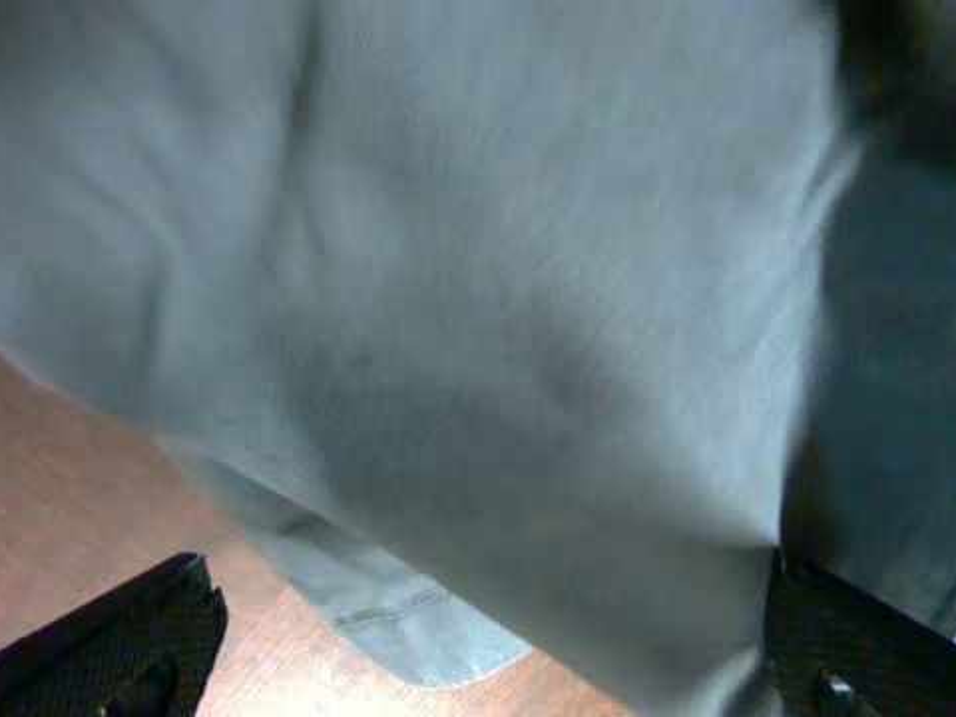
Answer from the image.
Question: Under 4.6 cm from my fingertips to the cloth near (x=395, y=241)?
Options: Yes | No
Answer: No

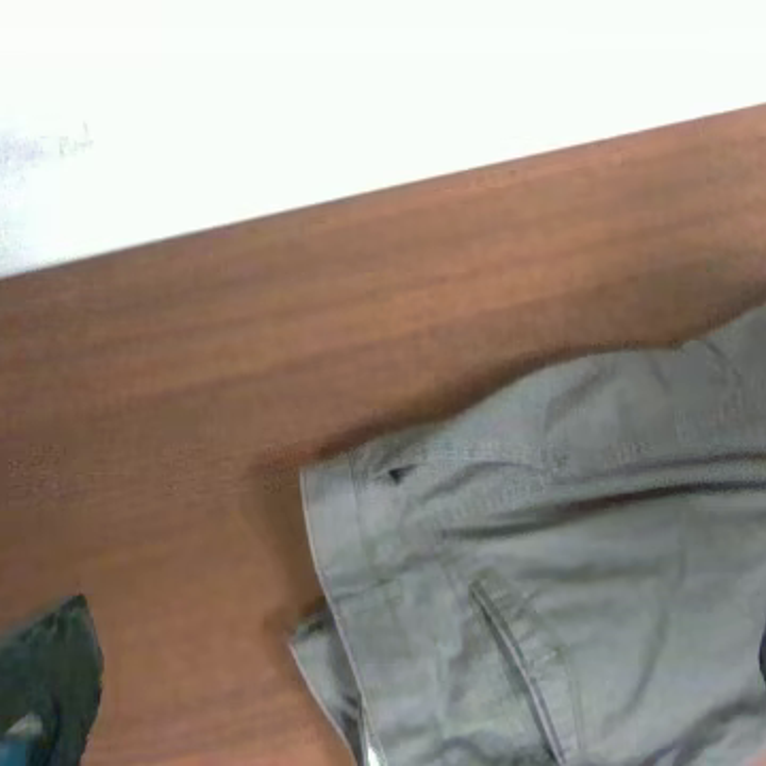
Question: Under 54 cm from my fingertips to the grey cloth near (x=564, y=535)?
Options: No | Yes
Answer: Yes

